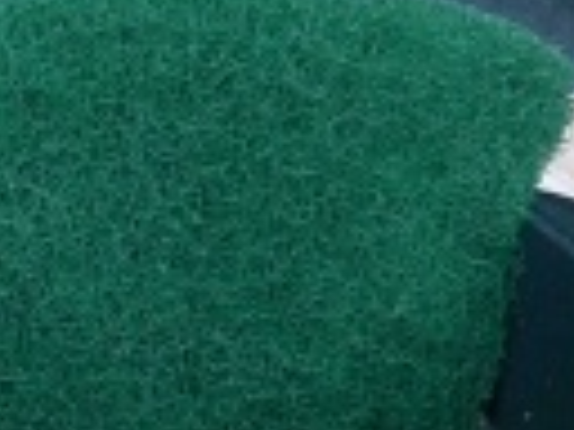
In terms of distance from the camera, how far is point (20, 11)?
89 millimetres

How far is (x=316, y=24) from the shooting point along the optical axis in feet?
0.305

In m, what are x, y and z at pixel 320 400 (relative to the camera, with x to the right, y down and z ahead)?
(0.003, 0.016, 0.088)

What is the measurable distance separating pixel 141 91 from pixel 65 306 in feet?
0.068

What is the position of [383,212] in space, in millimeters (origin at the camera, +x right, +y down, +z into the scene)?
(8, 0, 92)

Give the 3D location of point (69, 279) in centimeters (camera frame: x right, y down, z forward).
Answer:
(-1.9, 0.6, 8.5)

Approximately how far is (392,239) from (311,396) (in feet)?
0.052

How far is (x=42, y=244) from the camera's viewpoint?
85mm

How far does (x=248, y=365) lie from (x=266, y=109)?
23 mm

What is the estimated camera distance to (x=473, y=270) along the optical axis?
0.094 meters

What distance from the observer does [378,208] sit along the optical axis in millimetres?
92

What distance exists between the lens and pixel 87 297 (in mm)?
85

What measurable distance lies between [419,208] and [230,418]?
1.00 inches

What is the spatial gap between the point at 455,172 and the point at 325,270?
0.015 metres

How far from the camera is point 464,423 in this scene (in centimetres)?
9.5

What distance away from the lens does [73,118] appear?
8.7 cm

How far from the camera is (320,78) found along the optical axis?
0.092 metres
